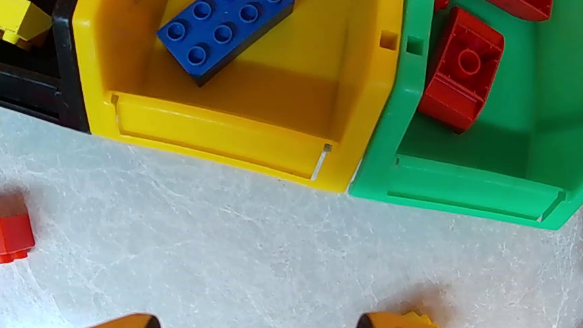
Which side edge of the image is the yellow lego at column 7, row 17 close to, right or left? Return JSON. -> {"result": "left"}
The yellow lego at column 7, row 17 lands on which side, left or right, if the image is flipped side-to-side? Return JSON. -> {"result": "right"}
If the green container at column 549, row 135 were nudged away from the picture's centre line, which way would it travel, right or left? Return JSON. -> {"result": "right"}
